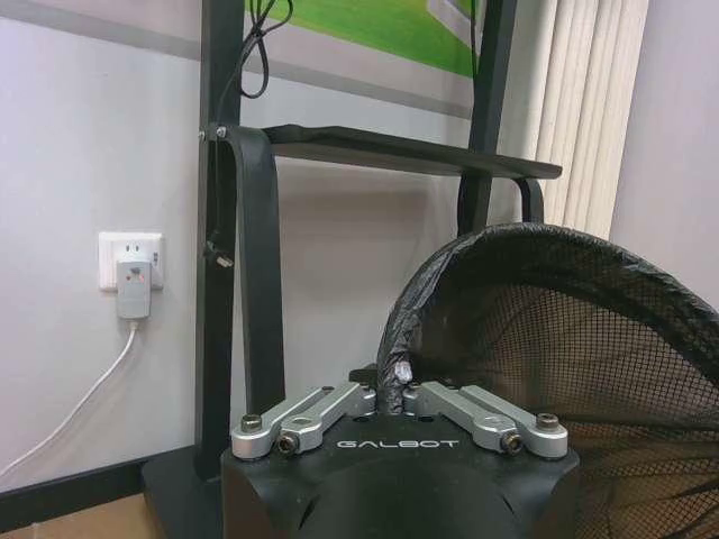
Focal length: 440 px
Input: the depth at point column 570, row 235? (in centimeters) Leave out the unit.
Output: 24.5
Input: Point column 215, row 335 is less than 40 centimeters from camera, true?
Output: nope
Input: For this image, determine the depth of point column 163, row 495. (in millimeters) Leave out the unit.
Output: 611
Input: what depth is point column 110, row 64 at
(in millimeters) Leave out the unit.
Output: 589
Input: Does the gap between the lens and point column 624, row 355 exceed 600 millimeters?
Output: nope
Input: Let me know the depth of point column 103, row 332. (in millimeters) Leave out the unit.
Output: 654
